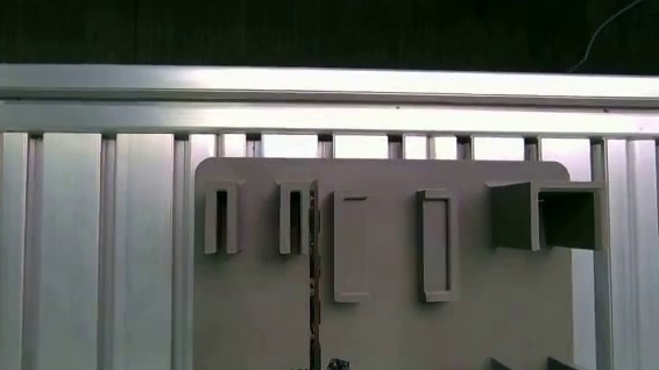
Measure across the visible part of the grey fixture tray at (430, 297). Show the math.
Physical size ≈ 20.6 cm
Opposite edges: (193, 302), (570, 309)
Size in the image = √((570 − 193)² + (309 − 302)²) = 377 px
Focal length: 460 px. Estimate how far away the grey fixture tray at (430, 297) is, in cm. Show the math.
Distance = focal length × physical size / size in the image = 460 × 20.6 / 377 = 25.1 cm
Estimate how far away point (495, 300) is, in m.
0.250
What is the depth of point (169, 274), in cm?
24.9
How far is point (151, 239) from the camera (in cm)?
24.9
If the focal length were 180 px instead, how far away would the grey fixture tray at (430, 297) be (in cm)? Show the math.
Distance = focal length × physical size / size in the image = 180 × 20.6 / 377 = 9.8 cm
